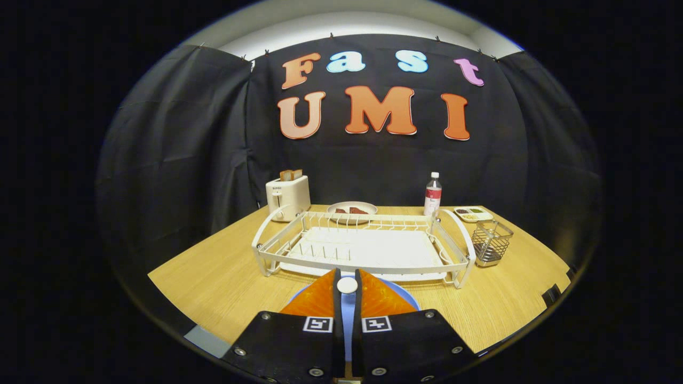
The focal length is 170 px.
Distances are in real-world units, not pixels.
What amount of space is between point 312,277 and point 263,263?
113 mm

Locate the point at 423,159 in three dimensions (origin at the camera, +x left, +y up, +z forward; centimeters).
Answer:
(-37.9, 21.9, 77.3)

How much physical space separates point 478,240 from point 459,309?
0.228m

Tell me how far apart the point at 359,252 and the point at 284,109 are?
92.4 cm

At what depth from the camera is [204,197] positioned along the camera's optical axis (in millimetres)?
697

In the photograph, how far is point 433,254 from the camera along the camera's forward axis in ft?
1.222

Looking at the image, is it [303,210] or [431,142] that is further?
[431,142]

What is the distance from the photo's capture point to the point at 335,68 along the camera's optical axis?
709 mm

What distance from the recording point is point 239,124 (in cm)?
81.4

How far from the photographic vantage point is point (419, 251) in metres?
0.396

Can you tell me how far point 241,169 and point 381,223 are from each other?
2.740 feet

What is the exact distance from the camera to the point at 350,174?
2.818ft

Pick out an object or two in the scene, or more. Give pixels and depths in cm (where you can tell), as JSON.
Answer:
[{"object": "wooden table", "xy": [213, 278], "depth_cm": 26.3}, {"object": "white round-ended spoon handle", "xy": [347, 285]}]

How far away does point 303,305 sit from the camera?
8.6 cm

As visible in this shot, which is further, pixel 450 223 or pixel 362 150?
pixel 362 150

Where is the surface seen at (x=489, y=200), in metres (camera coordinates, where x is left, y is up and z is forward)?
(-0.817, -0.009, 0.748)

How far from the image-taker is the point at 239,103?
30.43 inches
